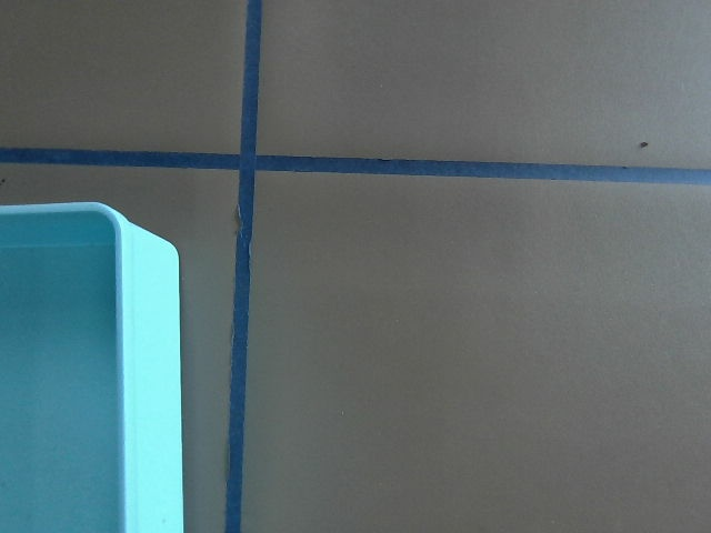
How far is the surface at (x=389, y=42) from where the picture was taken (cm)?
Looks like 34.5 cm.
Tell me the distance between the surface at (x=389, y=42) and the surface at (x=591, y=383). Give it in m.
Best guess: 0.264 m.
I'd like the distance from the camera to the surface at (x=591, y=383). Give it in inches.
13.3 in from the camera.
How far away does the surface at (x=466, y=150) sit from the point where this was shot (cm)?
Maybe 34.3 cm.
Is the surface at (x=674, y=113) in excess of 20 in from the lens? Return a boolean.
False
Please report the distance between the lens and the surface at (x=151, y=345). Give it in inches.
Roughly 10.8 in.
